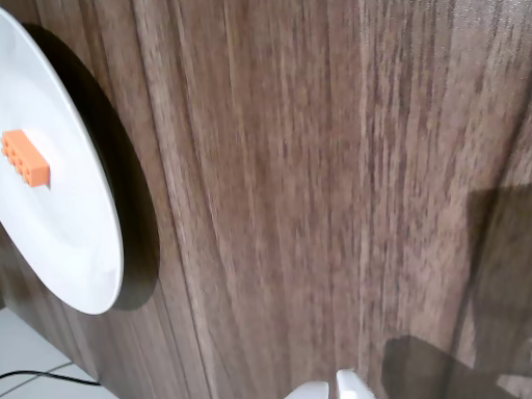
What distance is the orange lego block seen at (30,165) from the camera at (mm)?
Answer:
around 213mm
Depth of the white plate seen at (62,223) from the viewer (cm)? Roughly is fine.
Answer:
around 24cm
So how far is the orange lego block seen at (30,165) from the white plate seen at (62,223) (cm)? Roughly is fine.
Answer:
around 4cm
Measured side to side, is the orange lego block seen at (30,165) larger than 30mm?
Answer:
no
